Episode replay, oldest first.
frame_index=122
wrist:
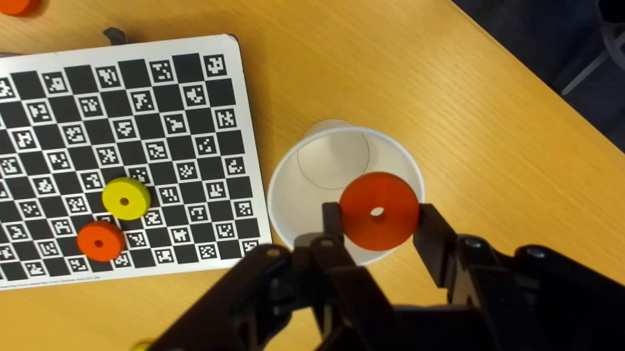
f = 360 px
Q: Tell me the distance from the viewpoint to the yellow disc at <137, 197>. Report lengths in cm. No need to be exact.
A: Approximately 29 centimetres.
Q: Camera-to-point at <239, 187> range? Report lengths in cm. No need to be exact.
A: It's roughly 30 centimetres from the lens.
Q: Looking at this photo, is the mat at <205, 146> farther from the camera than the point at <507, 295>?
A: Yes
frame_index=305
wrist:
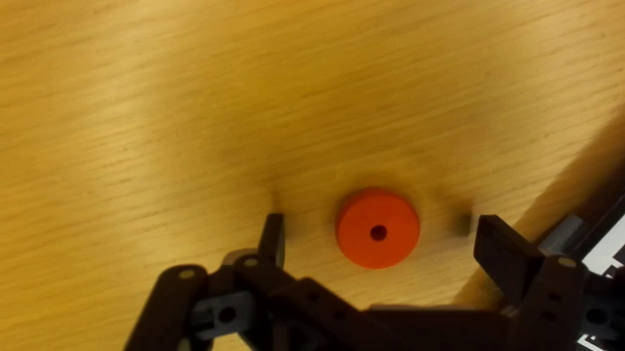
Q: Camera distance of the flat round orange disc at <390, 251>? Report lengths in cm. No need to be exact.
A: That's 16 centimetres.
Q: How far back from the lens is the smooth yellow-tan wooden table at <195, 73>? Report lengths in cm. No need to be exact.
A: It's 14 centimetres away.
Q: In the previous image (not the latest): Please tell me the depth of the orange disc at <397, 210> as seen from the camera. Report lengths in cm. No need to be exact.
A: Its depth is about 16 centimetres.
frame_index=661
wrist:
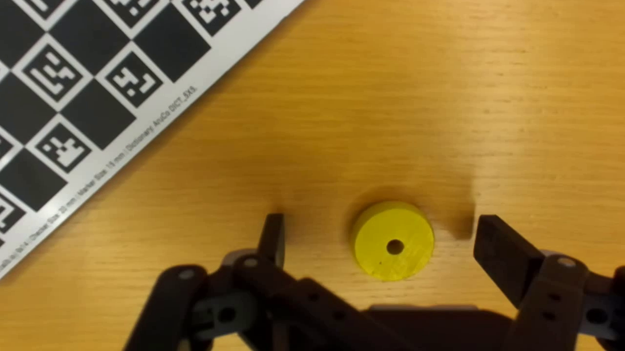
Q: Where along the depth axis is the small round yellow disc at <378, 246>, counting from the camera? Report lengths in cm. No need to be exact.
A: Estimated at 16 centimetres.
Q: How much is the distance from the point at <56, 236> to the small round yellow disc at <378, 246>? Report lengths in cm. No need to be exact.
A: Straight line: 14 centimetres.
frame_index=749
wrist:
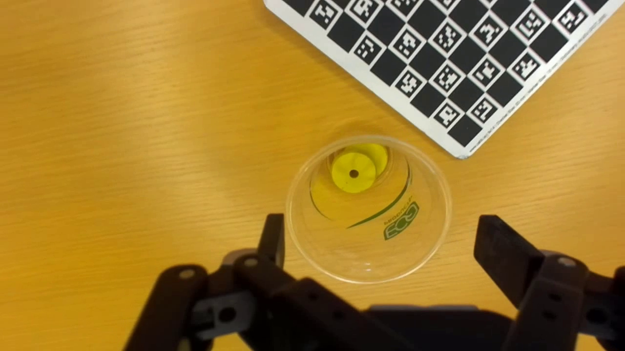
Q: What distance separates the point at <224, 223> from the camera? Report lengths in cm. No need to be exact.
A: The point at <224, 223> sits about 35 centimetres away.
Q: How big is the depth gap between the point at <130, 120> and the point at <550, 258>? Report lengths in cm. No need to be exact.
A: Around 19 centimetres deeper.
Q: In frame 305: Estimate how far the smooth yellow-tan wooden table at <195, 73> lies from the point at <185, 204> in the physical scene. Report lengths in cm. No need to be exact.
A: Roughly 6 centimetres in a straight line.
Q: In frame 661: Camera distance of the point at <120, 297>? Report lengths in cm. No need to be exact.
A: Somewhere near 17 centimetres.
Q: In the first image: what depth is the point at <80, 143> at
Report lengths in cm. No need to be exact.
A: 28 centimetres from the camera.
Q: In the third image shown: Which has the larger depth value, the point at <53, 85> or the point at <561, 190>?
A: My answer is the point at <561, 190>.
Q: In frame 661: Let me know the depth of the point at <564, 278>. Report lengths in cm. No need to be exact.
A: Approximately 11 centimetres.
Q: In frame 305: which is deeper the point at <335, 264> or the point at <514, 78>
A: The point at <335, 264> is the farther one.
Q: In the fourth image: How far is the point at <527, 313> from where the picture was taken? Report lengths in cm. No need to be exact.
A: The camera is 8 centimetres from the point at <527, 313>.
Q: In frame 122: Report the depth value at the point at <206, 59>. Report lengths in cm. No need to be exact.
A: I'd say 26 centimetres.
